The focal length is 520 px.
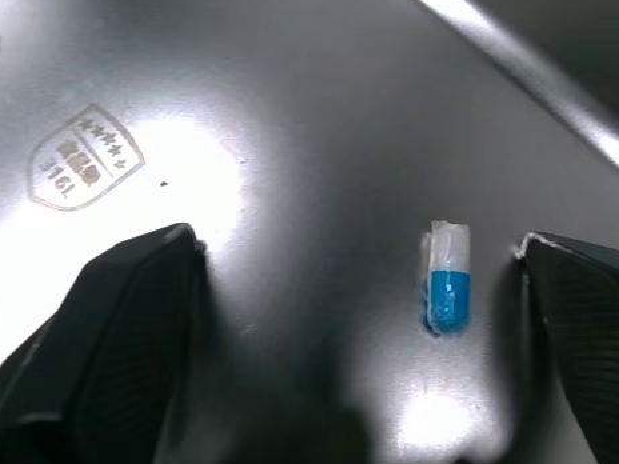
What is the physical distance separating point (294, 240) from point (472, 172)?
4.1 cm

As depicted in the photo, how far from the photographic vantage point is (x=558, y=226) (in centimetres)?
10.8

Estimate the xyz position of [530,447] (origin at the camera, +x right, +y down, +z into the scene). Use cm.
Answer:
(4.1, 4.0, 9.6)

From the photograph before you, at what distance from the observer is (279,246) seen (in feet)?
0.348

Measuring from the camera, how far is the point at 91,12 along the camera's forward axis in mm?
120

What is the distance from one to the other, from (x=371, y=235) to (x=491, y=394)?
0.038m

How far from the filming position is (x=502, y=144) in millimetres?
113

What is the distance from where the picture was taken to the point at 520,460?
0.314ft

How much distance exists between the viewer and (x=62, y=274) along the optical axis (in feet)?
0.341

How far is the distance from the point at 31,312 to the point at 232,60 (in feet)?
0.221

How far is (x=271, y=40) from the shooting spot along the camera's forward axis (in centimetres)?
11.9

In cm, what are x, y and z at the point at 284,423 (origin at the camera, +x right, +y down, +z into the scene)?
(-0.5, 3.5, 9.7)

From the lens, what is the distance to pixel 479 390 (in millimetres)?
99

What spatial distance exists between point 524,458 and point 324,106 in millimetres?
81

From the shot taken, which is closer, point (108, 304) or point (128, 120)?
point (108, 304)

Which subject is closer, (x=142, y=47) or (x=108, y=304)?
(x=108, y=304)

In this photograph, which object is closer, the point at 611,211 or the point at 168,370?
the point at 168,370

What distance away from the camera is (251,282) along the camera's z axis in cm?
10.4

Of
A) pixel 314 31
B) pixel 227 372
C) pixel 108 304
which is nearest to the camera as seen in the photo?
pixel 108 304

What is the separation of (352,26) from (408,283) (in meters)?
0.062

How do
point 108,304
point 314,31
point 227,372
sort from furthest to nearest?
point 314,31
point 227,372
point 108,304

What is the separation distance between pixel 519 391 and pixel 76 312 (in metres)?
0.079

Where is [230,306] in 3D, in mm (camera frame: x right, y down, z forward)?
(-16, 14, 103)
